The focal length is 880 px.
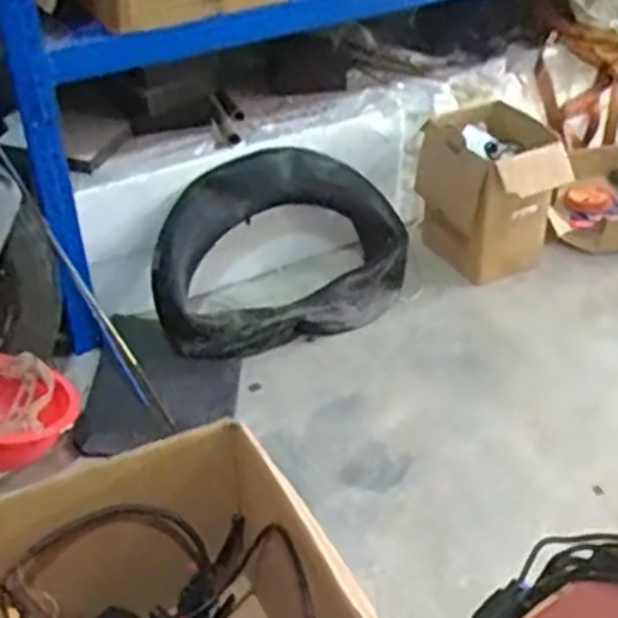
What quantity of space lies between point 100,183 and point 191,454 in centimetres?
59.9

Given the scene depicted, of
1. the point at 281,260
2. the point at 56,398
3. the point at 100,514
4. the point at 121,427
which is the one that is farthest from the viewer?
the point at 281,260

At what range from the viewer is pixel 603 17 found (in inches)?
72.63

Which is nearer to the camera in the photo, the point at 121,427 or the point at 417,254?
the point at 121,427

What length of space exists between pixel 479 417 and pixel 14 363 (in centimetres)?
72.2

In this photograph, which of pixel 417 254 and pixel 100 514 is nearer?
pixel 100 514

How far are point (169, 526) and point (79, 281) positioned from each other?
55.1cm

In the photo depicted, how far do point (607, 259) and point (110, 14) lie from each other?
102.7cm

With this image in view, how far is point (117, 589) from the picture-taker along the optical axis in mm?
1072

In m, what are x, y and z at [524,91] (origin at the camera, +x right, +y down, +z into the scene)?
(0.447, -0.449, 1.830)

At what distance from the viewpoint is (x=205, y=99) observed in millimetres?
1584

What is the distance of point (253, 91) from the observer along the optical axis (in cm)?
160.8

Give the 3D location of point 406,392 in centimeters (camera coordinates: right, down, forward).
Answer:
(16.2, 13.9, 145.3)

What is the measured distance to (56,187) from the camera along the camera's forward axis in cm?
141.8

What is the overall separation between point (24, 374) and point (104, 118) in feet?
1.51

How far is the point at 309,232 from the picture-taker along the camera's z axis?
1.70 m

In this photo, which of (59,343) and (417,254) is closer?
(59,343)

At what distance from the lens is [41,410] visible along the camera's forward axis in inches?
48.45

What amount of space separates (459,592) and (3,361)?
2.468 ft

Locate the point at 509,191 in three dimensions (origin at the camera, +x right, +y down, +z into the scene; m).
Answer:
(0.340, -0.199, 1.494)

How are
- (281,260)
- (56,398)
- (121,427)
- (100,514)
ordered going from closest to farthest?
1. (100,514)
2. (56,398)
3. (121,427)
4. (281,260)

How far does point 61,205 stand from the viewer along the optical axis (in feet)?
4.83

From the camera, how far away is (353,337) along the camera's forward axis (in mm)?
1546
